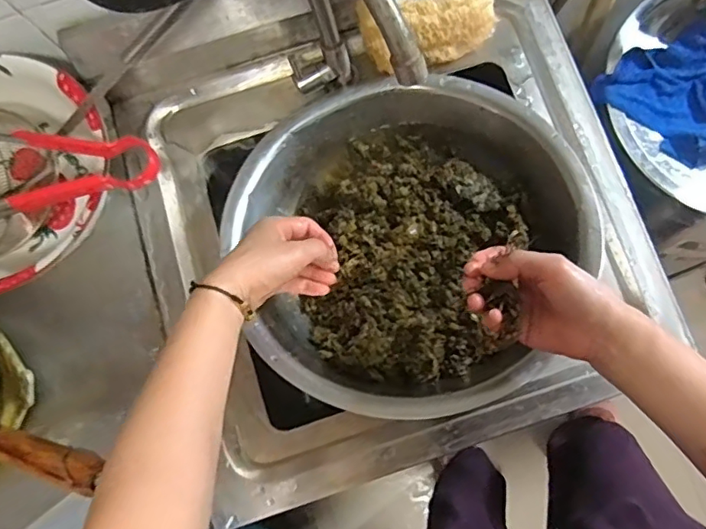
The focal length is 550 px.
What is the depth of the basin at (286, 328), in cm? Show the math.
Edges: (218, 242), (605, 242)
Real size ≈ 39.2 cm
Apparent size = 605 - 218 = 387 px
Depth = focal length × real size / apparent size = 550 × 39.2 / 387 = 55.7 cm
